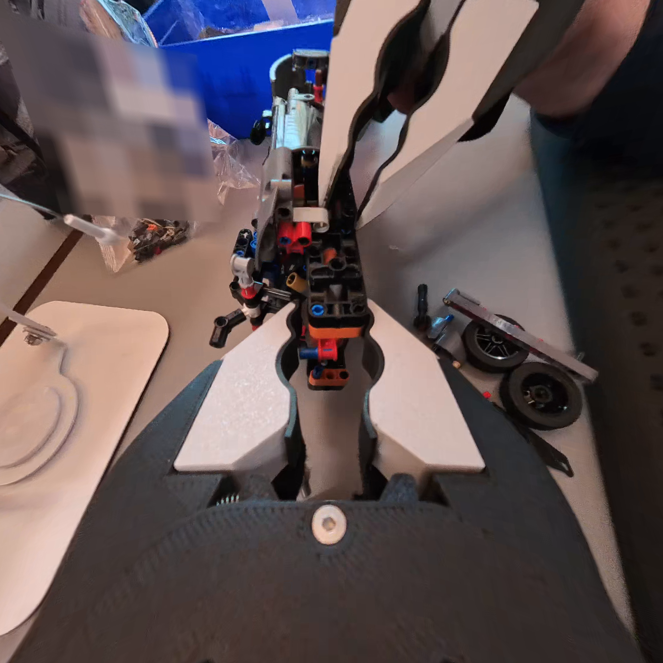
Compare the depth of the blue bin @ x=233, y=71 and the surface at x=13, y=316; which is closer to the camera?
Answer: surface at x=13, y=316
